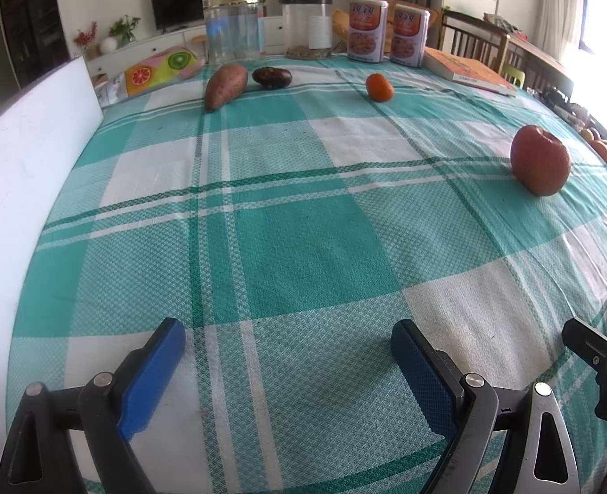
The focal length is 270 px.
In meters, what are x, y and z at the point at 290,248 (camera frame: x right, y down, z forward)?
(-0.007, 0.001, 0.142)

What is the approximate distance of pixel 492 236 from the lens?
15.2cm

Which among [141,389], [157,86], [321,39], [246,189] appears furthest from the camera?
[321,39]

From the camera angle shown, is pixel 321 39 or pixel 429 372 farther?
pixel 321 39

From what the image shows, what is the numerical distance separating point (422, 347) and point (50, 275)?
0.695 feet

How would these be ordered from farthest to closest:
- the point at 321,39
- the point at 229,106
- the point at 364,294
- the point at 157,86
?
the point at 321,39
the point at 157,86
the point at 229,106
the point at 364,294

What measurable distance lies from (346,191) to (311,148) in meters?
0.053

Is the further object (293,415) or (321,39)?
(321,39)

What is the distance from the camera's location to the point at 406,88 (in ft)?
1.018

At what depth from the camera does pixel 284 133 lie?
21.5 centimetres

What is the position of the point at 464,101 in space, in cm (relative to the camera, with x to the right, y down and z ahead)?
(23.7, -20.8, 30.9)

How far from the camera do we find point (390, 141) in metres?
0.213

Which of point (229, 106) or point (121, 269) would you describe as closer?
point (121, 269)

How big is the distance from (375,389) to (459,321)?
0.181 feet

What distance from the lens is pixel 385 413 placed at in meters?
0.094

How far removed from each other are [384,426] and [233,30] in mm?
465

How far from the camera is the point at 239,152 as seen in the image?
19.6 centimetres

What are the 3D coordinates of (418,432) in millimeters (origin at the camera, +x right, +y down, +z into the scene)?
(49, 76, 87)

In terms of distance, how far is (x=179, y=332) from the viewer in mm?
104

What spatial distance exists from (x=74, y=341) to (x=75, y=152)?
0.214m

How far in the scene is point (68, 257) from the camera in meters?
0.133

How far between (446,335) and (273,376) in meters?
0.081

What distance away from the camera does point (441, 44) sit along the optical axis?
5.339 ft
